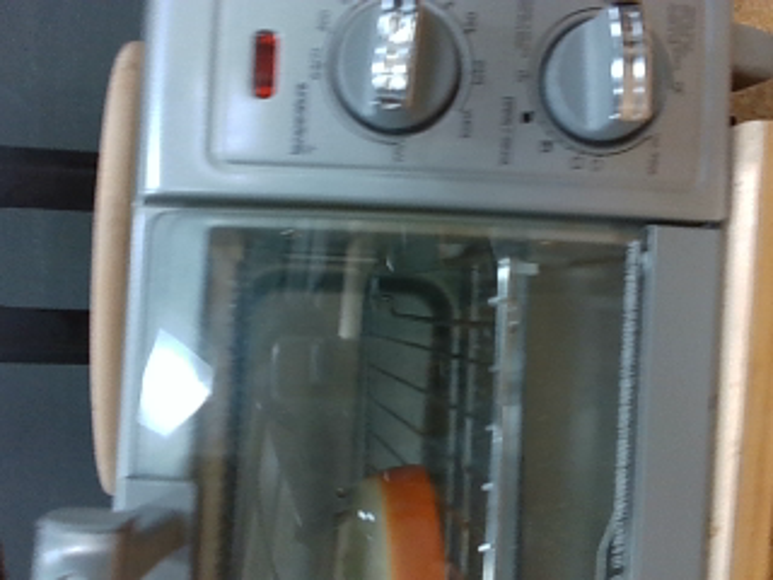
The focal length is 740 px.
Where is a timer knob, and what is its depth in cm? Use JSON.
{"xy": [600, 66], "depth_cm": 20.9}
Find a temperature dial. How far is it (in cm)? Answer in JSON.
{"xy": [394, 61], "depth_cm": 19.6}
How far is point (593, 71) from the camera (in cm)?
21.2
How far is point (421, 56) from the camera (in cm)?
20.8
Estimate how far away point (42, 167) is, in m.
0.391
